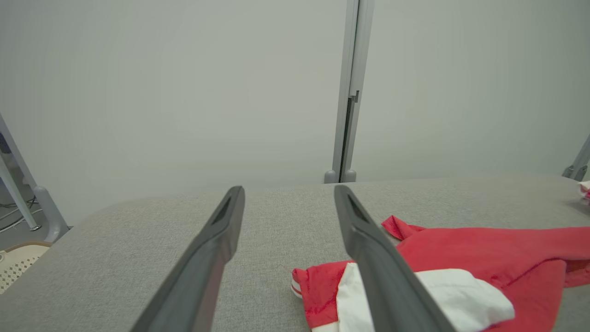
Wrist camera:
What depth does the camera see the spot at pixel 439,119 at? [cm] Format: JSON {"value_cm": 74.8}
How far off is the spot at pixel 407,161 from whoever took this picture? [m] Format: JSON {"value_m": 0.814}
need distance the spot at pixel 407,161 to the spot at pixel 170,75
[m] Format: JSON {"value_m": 0.802}
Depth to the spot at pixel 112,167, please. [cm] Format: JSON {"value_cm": 69.9}
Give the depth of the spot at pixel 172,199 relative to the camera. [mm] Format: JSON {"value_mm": 421}
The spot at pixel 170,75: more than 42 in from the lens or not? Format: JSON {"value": false}
